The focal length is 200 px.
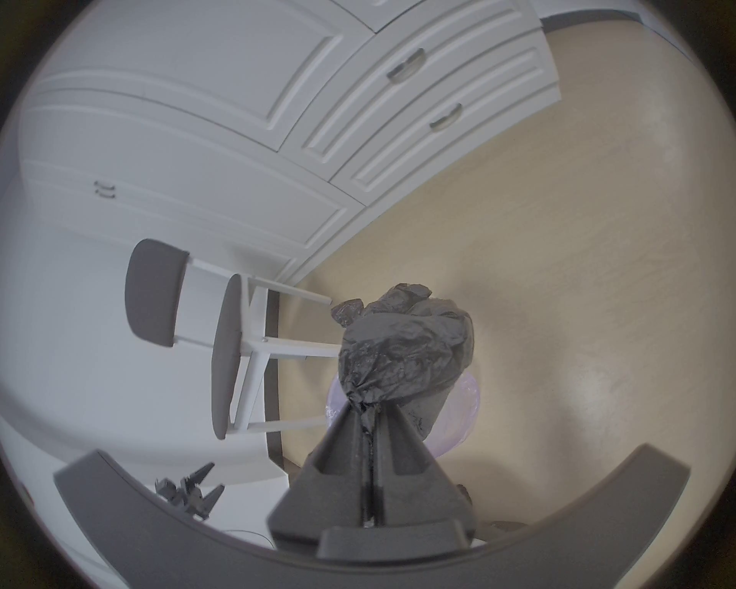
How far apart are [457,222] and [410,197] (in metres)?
0.239

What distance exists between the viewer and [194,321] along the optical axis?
36.16 inches

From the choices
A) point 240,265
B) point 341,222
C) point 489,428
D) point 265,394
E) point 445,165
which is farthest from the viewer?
point 265,394

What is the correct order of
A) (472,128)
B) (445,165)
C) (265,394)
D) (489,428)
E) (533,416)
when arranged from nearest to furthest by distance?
(533,416), (489,428), (472,128), (445,165), (265,394)

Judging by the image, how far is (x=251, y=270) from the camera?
1.008m

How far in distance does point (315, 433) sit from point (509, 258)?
3.235 feet

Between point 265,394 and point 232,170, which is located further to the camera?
point 265,394

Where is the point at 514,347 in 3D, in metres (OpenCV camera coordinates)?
(0.321, 0.115, 0.366)

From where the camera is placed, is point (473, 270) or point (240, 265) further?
point (240, 265)

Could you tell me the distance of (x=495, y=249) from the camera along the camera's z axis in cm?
43.8

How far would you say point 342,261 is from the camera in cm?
90.3

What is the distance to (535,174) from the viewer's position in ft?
1.232

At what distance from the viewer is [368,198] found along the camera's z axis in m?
0.692

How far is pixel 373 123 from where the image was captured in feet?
1.404

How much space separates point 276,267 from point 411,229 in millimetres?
751

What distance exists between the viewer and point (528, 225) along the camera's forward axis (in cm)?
38.5

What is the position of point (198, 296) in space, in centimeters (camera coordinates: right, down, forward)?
(-97.1, 0.9, 93.0)

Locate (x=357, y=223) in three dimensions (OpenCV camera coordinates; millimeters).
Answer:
(-43, -303, 814)

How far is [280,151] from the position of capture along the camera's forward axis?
466 mm

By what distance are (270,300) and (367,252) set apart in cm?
89.7

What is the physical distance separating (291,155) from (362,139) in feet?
0.688

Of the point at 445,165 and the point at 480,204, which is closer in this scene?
the point at 480,204

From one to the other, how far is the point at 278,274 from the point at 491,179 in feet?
3.623
